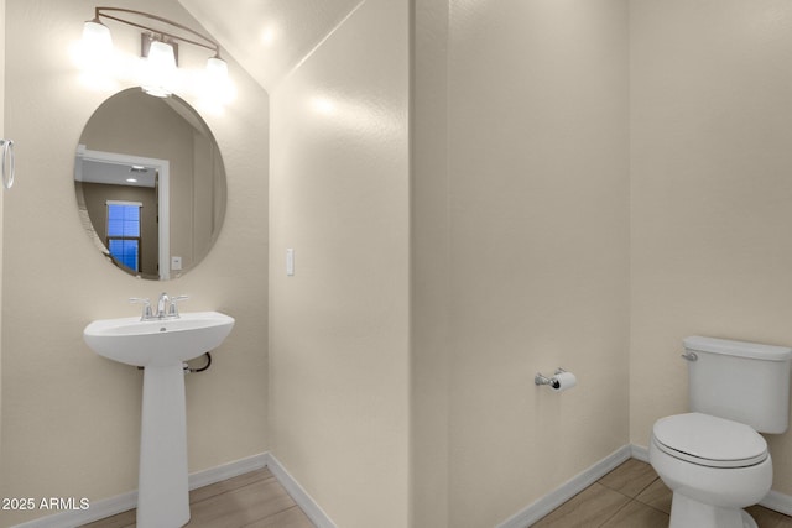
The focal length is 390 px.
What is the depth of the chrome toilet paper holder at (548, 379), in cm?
168.7
